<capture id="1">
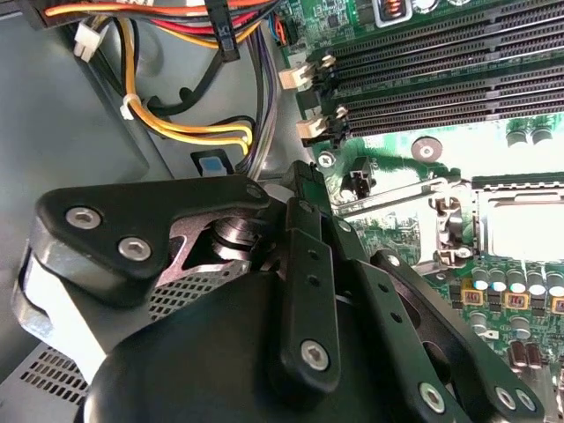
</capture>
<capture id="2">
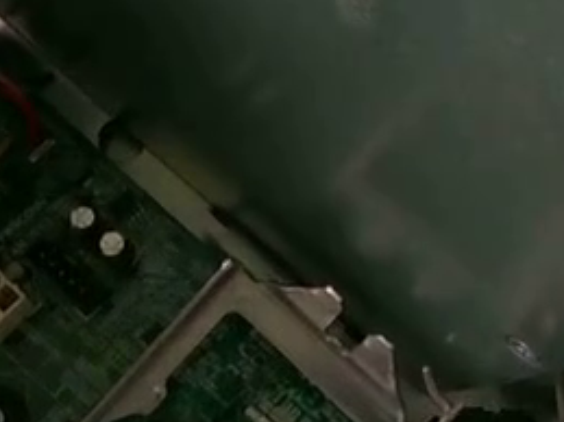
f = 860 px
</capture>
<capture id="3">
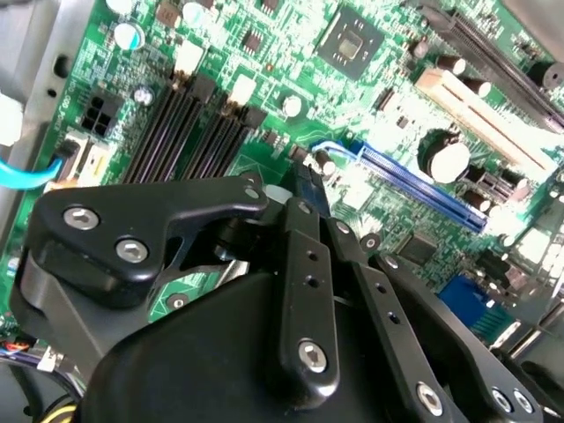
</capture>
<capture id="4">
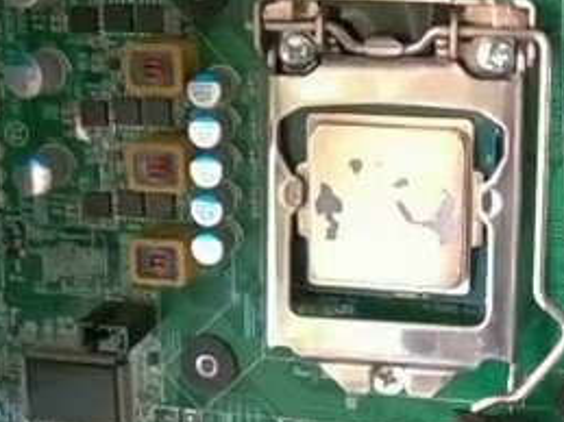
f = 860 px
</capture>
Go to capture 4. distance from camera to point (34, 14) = 6.6 in
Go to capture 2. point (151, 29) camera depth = 5.0 in
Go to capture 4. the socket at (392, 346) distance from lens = 6.1 in
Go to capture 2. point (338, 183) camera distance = 4.7 in
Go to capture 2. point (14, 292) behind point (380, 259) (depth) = 1.4 in
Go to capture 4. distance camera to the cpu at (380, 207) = 5.9 in
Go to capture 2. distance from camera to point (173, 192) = 7.5 in
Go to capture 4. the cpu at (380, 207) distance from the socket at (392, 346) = 1.0 in
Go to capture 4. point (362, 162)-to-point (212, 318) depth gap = 1.0 in
